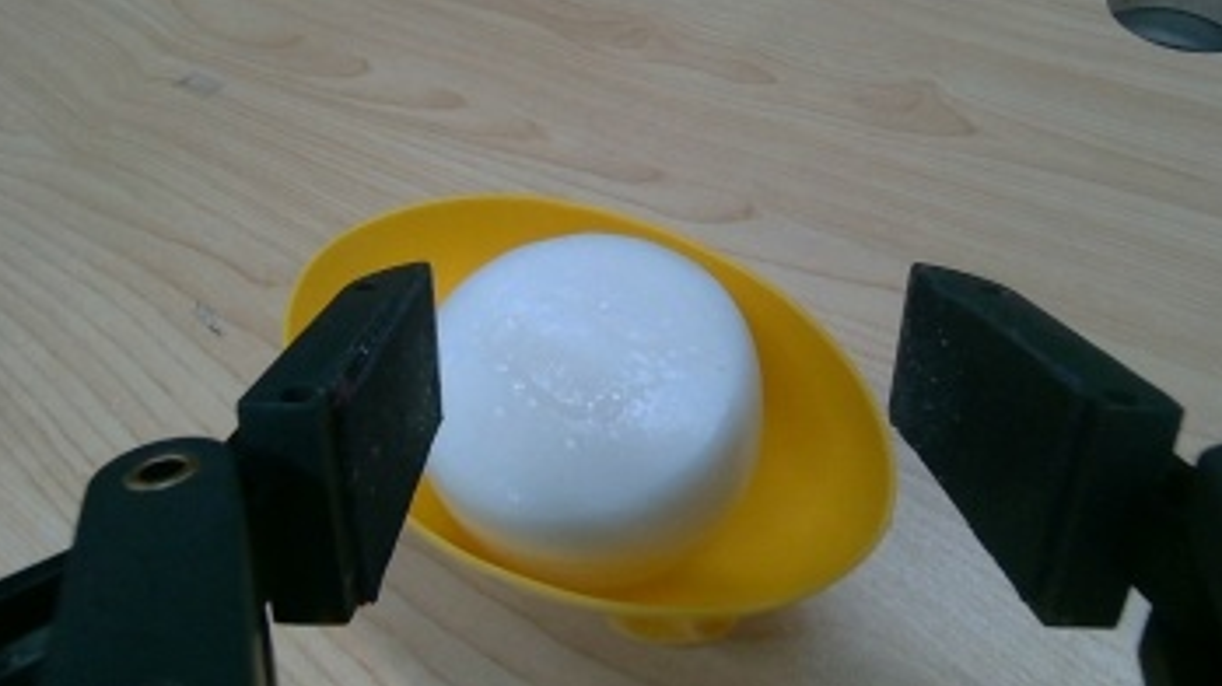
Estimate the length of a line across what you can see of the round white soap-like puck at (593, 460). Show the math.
Physical size: about 6.5 cm
Edges: (593, 236), (593, 582)
Size in the image = 582 - 236 = 346 px
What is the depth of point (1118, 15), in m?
0.281
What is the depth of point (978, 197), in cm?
22.6
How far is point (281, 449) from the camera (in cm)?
6.9
